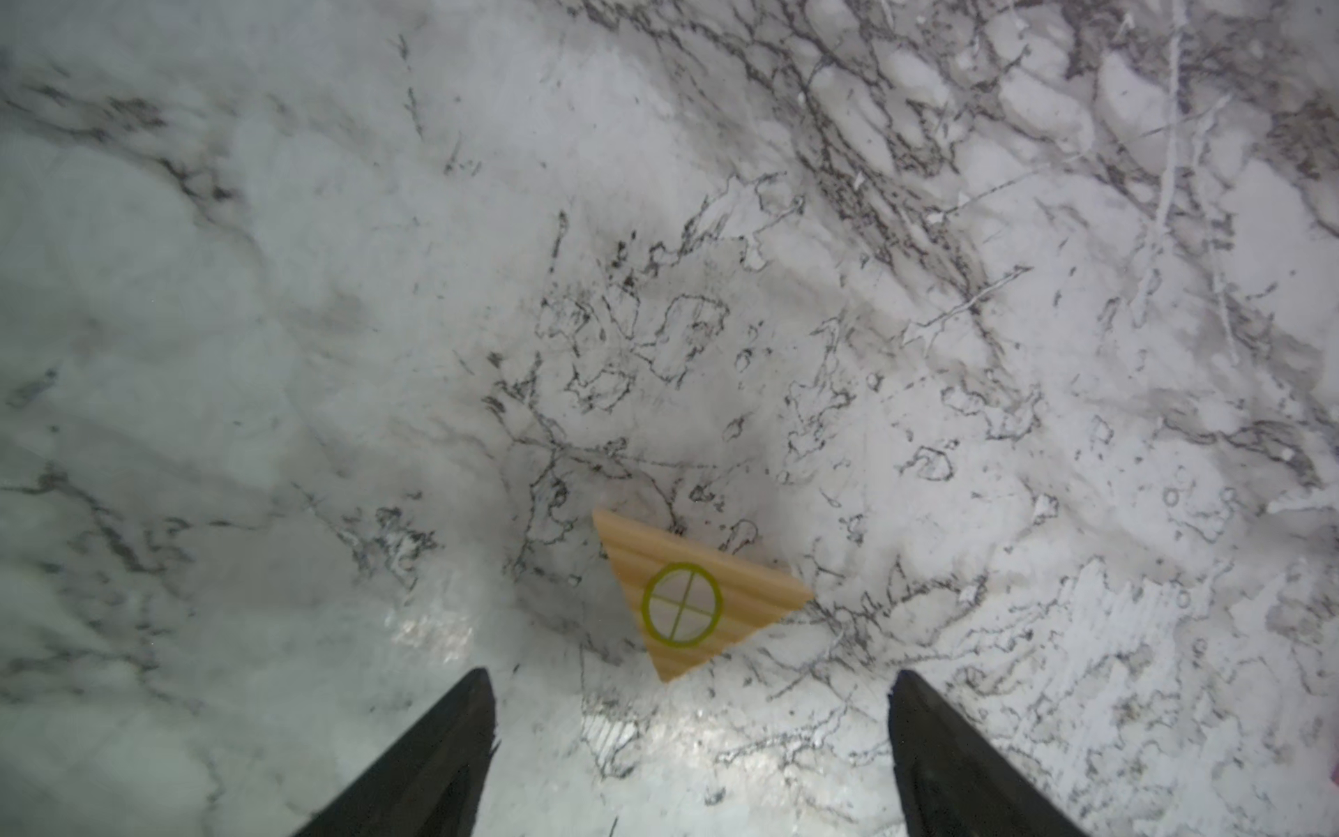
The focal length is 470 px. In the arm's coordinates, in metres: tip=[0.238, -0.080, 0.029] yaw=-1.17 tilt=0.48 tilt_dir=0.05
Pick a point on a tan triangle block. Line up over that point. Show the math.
Tan triangle block: at (718, 597)
Where the gripper would land: (675, 667)
Gap right in the picture ≈ 0.010 m
Gap up in the picture ≈ 0.014 m
Picture right, in the arm's axes = (cos(yaw), sin(yaw)) = (cos(-1.17), sin(-1.17)) = (0.390, -0.921)
Picture up, in the arm's axes = (-sin(yaw), cos(yaw)) = (0.921, 0.390)
Move = gap right × picture right + gap up × picture up = 0.010 × (0.390, -0.921) + 0.014 × (0.921, 0.390) = (0.017, -0.004) m
New position = tip + move = (0.238, -0.080) + (0.017, -0.004) = (0.255, -0.084) m
Distance to move = √(0.017² + (-0.004)²) = 0.017 m
Lined up before moving (within 0.02 m)? 0.017 < 0.02, so yes
